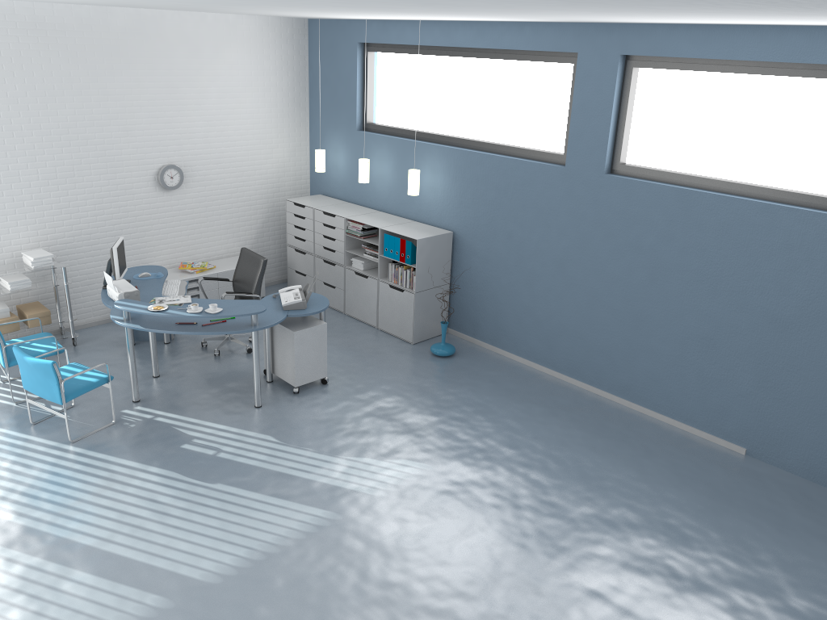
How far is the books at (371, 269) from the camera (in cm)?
812.2
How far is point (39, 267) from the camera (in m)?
6.904
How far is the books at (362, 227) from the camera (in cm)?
793.1
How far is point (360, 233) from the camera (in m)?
7.946
